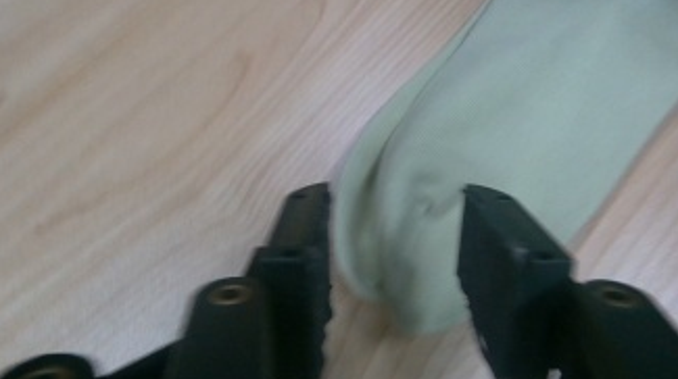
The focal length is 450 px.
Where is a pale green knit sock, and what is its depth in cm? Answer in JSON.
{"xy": [530, 111], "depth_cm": 15.7}
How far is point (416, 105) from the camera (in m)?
0.16
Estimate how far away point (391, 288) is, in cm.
13.2
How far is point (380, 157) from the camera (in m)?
0.16
